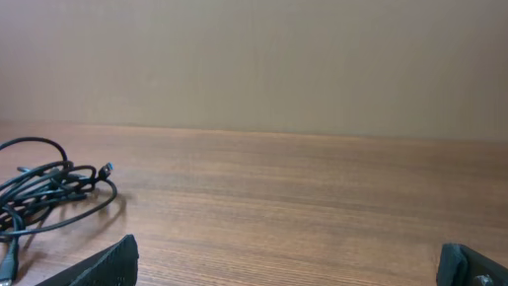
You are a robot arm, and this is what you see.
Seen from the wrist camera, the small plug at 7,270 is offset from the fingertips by 29.7 centimetres left.
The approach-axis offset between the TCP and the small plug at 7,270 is 16.9 centimetres.
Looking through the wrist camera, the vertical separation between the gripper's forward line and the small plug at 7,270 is 18.7 centimetres down.
